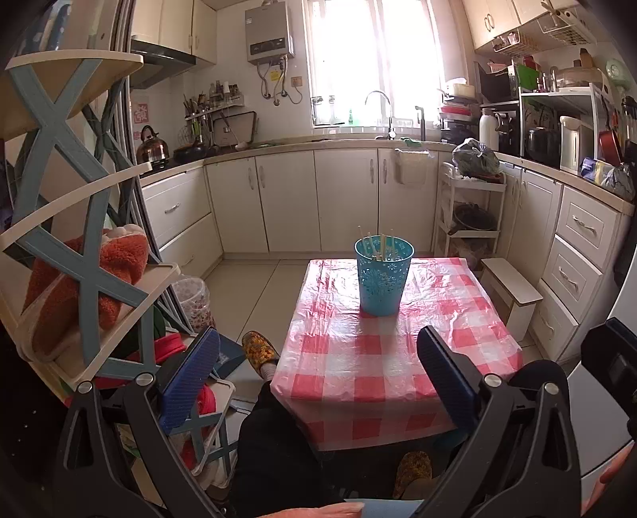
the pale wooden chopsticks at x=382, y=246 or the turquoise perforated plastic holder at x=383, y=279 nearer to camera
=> turquoise perforated plastic holder
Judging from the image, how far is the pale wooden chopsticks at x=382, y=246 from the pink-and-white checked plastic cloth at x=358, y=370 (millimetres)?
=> 295
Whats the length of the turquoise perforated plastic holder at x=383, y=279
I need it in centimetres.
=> 19.8
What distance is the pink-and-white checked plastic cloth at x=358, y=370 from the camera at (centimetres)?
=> 42.7
